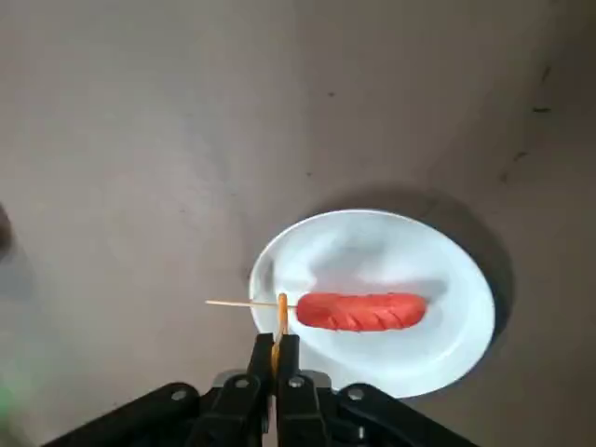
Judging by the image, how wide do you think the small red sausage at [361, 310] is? 2.7 centimetres.
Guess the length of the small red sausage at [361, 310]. 9.6 centimetres.
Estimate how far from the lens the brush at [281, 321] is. 17.8 centimetres.
